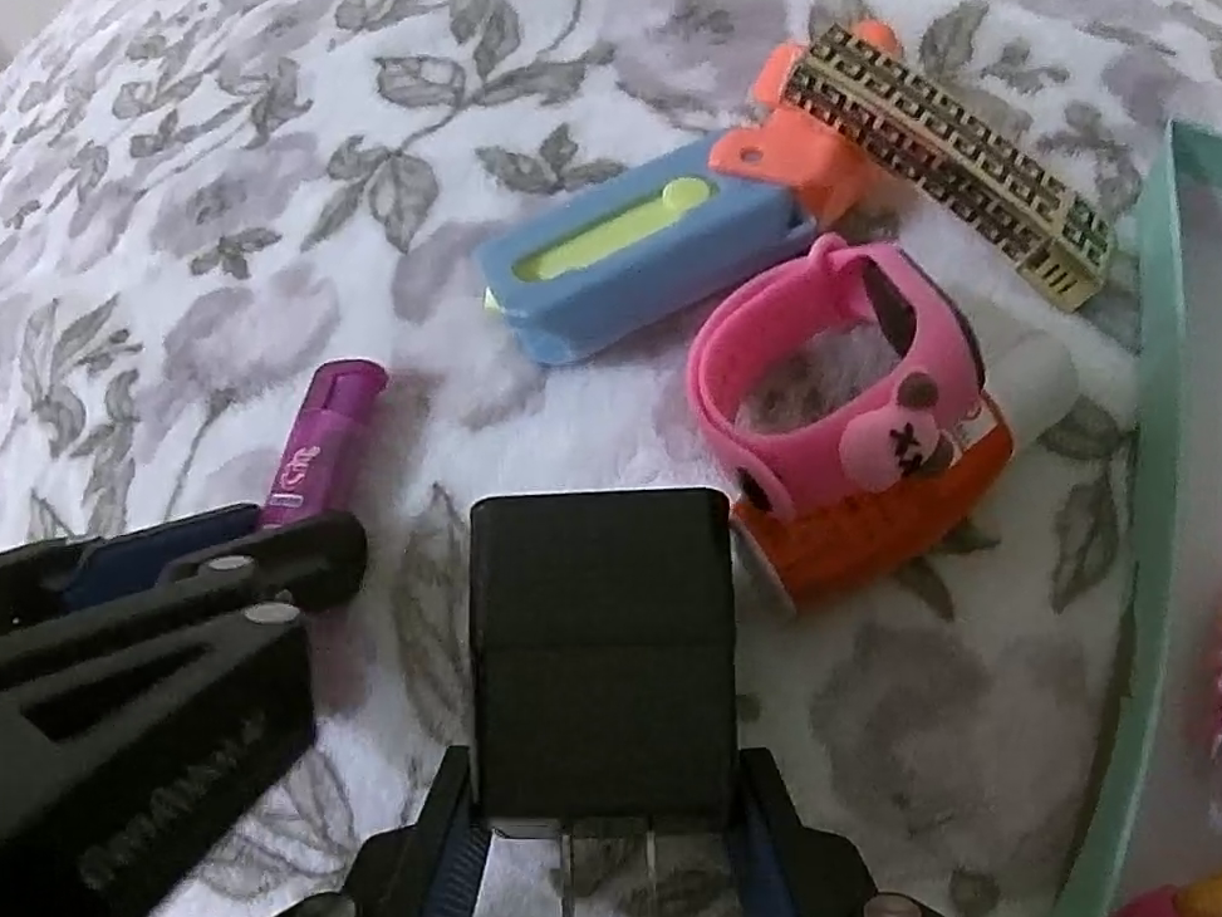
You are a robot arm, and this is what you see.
A person stands opposite the camera, facing it. Is 'reach left from the black plug block at (600, 653)' the right advice for getting the orange clip? -> Yes
If I tell you to grab whichever is farther right in the image, which do you take, the yellow strip or the orange clip? -> The orange clip
Counting the orange block at (874, 528) and the yellow strip, how many lie further left in the image than the yellow strip: one or none? -> None
After turning the image a quarter turn counterclockwise, would the orange block at (874, 528) sit below or above the black plug block at (600, 653)? -> Above
